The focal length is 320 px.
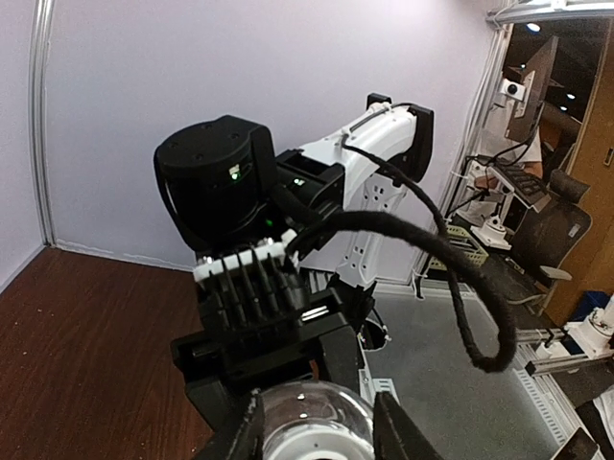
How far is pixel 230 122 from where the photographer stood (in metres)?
0.19

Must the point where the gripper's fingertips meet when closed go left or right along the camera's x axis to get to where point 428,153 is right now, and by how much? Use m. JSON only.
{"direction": "right", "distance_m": 0.156}

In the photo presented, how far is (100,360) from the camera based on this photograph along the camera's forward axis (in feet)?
1.42

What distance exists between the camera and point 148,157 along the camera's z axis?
631mm

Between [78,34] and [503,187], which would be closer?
[78,34]

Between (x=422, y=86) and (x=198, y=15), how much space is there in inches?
19.36

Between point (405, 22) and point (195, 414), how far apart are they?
0.81 meters

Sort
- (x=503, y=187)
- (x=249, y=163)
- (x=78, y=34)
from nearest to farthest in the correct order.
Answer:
1. (x=249, y=163)
2. (x=78, y=34)
3. (x=503, y=187)

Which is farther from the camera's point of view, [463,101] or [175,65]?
[463,101]

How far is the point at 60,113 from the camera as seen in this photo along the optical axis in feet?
1.80

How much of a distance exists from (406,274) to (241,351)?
748 mm

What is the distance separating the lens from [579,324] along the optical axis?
724 millimetres

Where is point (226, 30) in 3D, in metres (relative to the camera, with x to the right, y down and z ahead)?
(-0.175, -0.415, 0.531)

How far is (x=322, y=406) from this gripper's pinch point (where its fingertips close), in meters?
0.003

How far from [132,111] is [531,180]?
3.324ft

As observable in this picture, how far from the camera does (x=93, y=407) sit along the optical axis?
358 mm

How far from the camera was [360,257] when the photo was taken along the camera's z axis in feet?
1.71

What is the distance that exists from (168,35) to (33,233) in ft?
1.92

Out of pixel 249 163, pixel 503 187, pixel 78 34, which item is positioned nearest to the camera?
pixel 249 163

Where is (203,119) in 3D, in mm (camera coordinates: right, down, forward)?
(-231, -249, 610)

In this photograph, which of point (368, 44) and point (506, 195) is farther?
point (506, 195)

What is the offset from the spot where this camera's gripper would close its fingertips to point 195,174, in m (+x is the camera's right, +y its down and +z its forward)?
(-0.064, -0.087, 0.065)

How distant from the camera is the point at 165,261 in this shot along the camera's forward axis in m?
0.75

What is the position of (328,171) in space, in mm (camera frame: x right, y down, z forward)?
(11, -60, 277)

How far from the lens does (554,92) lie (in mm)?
3261

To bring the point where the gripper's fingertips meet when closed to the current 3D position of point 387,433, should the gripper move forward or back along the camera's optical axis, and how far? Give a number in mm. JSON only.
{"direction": "back", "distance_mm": 25}

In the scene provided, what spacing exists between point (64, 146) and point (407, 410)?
0.92 meters
